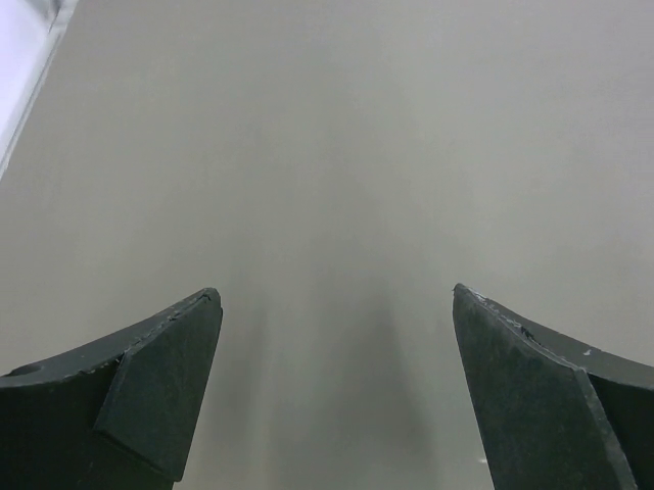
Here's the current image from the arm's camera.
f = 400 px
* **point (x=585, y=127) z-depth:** 23.8 cm
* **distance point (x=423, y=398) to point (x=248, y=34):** 30.3 cm
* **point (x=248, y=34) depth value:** 32.5 cm
